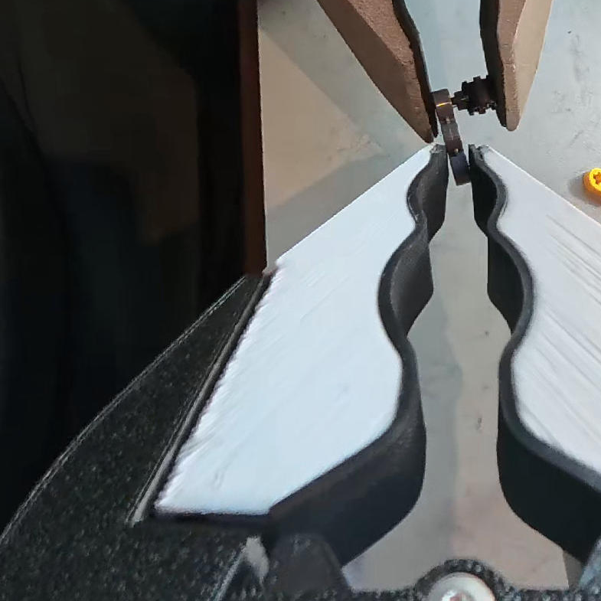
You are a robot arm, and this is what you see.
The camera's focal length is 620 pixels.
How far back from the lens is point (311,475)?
Maybe 7.1 cm.
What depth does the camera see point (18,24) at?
It's about 25.1 cm away.
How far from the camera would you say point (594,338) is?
I'd estimate 7.8 cm.
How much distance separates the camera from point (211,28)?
The depth is 27.2 cm.
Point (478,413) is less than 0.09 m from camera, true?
no
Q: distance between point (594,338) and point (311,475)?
approx 4.0 cm
